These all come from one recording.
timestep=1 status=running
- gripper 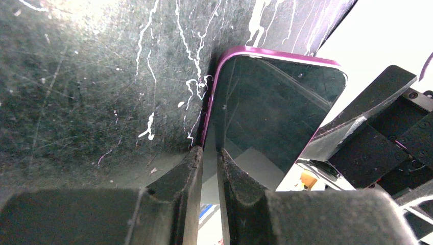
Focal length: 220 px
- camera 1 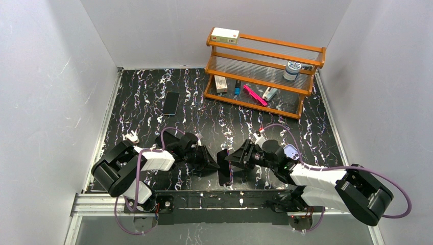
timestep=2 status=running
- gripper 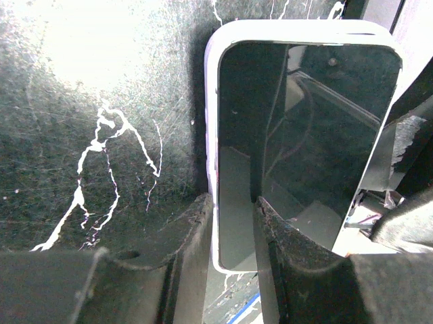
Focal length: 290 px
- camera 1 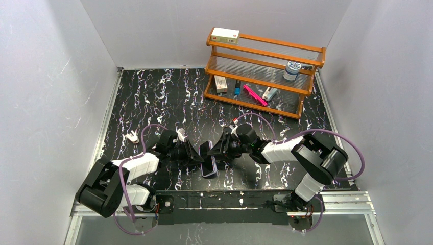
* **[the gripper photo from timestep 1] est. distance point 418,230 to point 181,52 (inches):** 8.3
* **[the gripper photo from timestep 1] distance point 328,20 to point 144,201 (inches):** 11.0
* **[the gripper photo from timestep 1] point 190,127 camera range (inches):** 5.1
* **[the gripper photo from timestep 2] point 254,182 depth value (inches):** 5.6
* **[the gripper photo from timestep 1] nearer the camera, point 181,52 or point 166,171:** point 181,52
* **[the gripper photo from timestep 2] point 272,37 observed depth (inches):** 4.1
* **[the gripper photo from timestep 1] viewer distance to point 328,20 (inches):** 9.5
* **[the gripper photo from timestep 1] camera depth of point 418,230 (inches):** 6.4
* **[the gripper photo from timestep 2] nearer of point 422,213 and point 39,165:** point 39,165
